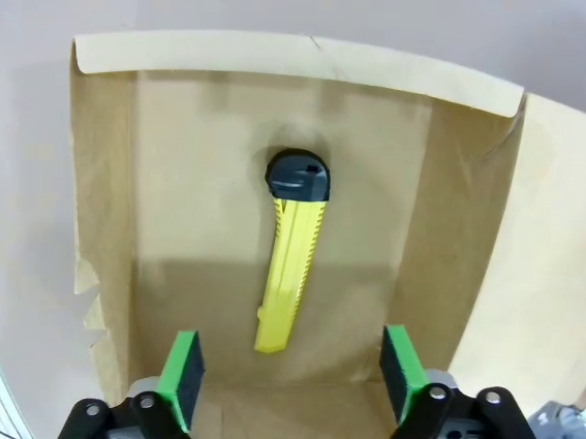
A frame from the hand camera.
What is the distance between the camera and the spot at pixel x=553, y=33?
=> ~0.201m
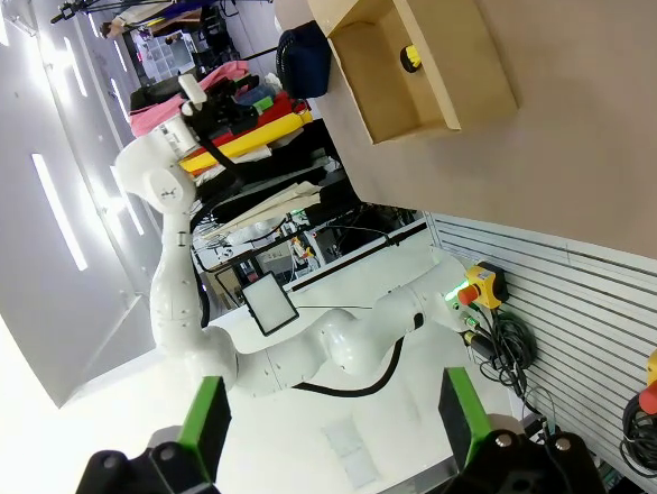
What is the distance between the camera and the spot at pixel x=524, y=348?
=> ~0.811m
